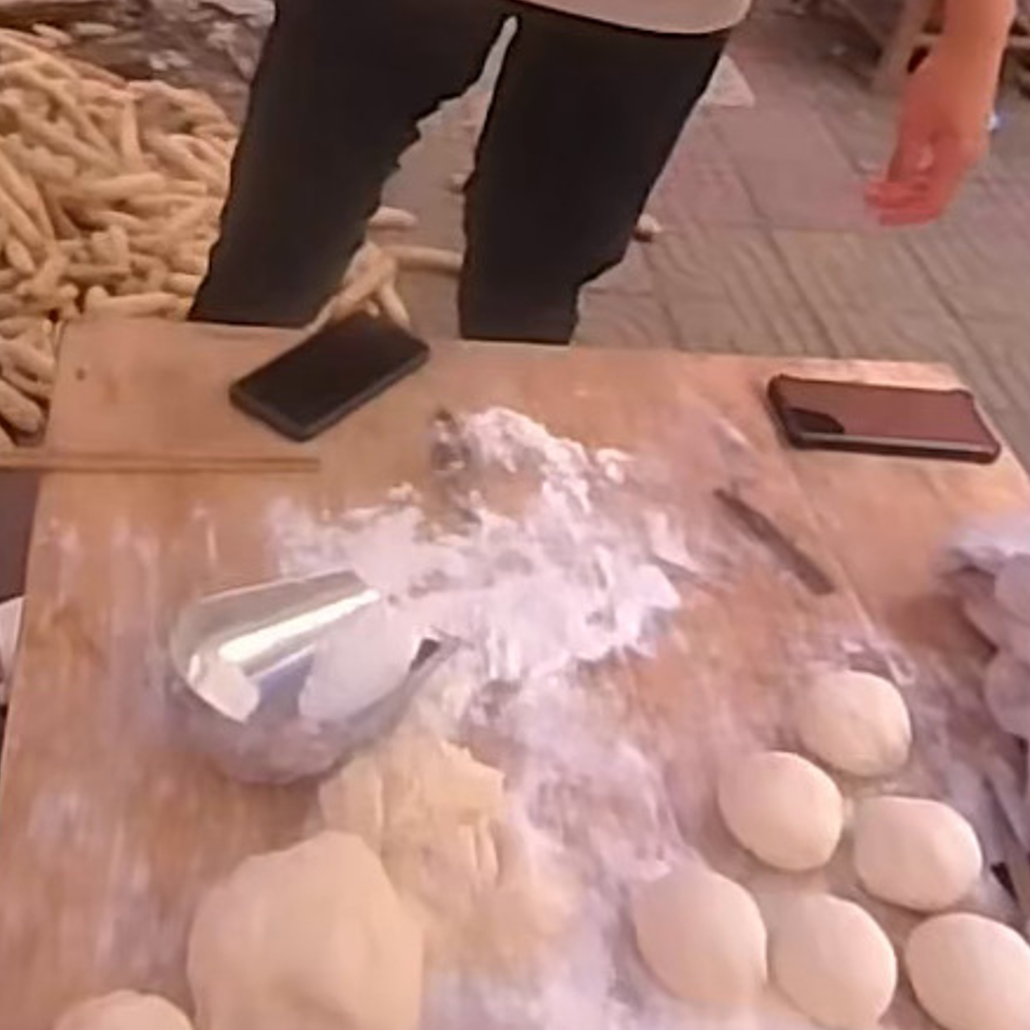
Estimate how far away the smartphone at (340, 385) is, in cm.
109.7
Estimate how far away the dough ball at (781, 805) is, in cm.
79.6
